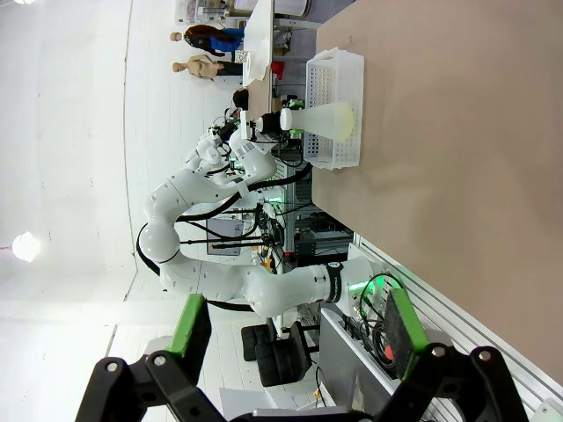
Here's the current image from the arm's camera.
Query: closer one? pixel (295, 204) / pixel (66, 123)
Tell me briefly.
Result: Pixel (295, 204), it seems.
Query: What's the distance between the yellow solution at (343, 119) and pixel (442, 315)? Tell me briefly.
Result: Best guess: 51.4 cm.
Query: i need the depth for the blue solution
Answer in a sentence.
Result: I don't see any blue solution in this image.
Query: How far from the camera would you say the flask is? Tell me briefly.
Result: Roughly 74.4 cm.
